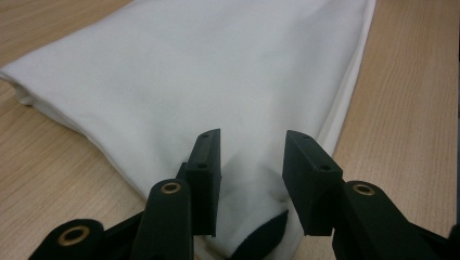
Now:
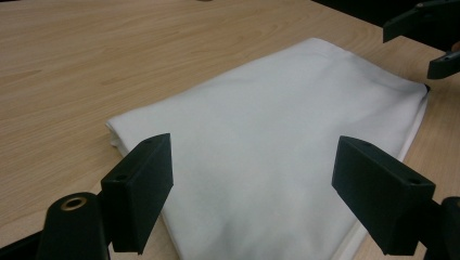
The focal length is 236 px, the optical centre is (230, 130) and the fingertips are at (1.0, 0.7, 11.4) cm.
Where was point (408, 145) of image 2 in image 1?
[368, 24]
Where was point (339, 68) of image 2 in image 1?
out of view
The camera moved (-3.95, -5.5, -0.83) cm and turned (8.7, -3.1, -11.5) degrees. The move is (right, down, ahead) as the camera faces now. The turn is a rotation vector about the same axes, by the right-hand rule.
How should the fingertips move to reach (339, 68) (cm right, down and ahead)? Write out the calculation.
Match in image 1: out of view, so can't triangulate
Depth ≈ 29.8 cm
Right of the camera = (x − centre x) × depth / focal length = (339 − 230) × 29.8 / 236 = 13.8 cm
Down from the camera = (y − centre y) × depth / focal length = (68 − 130) × 29.8 / 236 = -7.8 cm
Offset = (right, down, depth) − fingertips = (13.8, -7.8, 29.8) − (1.0, 0.7, 11.4) = (12.8, -8.5, 18.4) cm
Between the fingers? no
